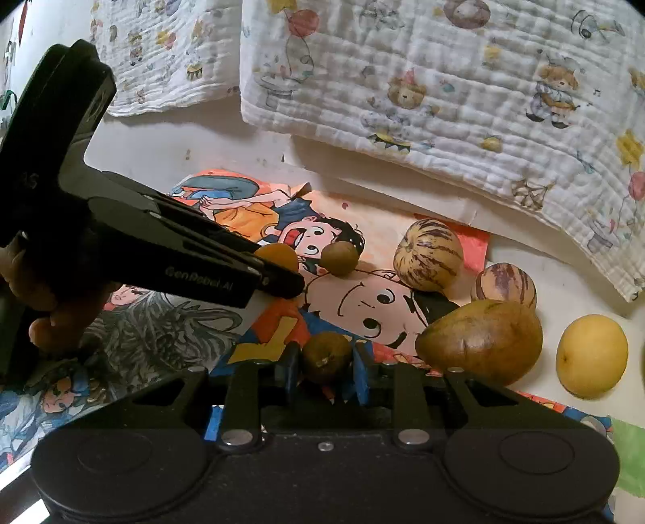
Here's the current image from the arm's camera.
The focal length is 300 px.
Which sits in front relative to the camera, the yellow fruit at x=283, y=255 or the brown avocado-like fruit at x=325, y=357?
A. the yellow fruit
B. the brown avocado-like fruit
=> B
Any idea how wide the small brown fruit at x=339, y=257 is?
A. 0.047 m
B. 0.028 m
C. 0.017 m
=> B
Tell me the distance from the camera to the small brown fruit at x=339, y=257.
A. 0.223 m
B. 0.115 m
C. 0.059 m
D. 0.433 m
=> A
